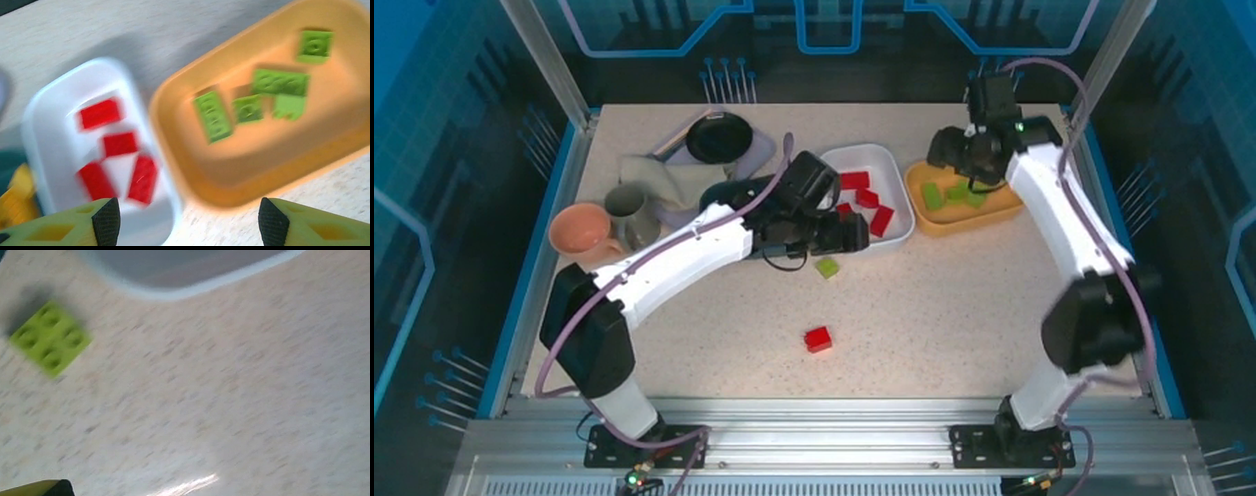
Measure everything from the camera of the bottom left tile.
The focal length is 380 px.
Q: Please work out how wide the green lego @ <51, 336> is.
A: about 3.3 cm
